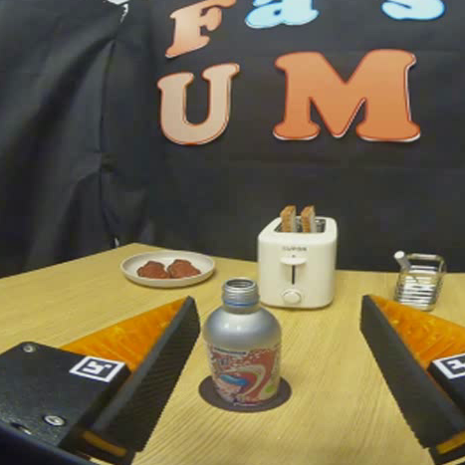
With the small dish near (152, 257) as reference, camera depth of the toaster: closer.
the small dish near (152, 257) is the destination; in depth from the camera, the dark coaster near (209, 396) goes farther
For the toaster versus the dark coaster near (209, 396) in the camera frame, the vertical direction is up.
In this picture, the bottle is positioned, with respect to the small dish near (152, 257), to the right.
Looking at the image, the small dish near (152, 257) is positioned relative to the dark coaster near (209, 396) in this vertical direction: up.
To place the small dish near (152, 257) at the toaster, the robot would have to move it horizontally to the right in the image.
